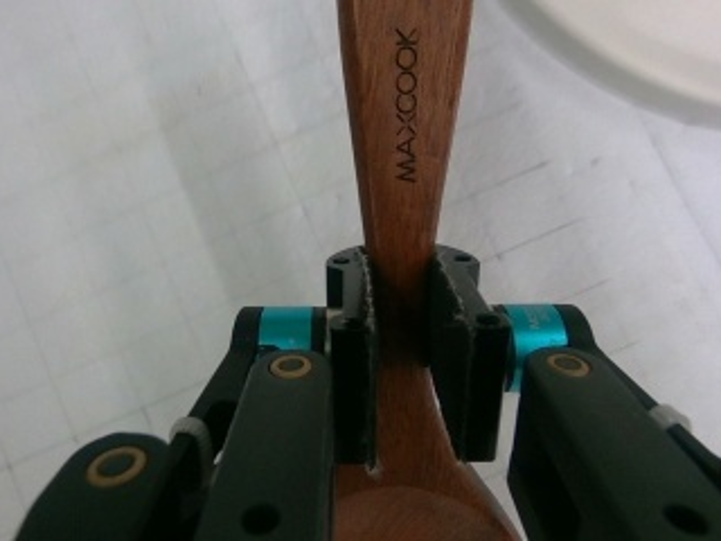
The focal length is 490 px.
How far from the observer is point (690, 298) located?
0.461 ft

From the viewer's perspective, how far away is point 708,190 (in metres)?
0.142

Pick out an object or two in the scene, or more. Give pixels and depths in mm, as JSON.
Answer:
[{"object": "brown wooden spoon", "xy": [404, 170], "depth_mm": 79}]

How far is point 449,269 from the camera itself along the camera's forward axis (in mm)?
88

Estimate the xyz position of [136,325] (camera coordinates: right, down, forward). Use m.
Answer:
(-0.069, 0.017, 0.148)

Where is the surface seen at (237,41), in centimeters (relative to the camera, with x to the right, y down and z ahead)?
(-3.8, -7.1, 15.1)

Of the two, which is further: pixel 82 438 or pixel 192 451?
pixel 82 438

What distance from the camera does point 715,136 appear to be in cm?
14.2

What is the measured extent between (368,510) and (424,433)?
0.017 meters

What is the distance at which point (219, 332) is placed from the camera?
5.77 inches

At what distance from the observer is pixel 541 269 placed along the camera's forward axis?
14.3 cm

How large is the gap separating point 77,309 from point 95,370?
2.0 centimetres

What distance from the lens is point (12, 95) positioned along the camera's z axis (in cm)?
15.4

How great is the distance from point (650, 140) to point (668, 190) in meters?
0.015

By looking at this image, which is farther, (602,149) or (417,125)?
(602,149)

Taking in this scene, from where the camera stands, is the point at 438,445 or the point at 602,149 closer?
the point at 438,445

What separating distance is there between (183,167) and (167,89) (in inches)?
1.02

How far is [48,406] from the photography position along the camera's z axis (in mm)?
148
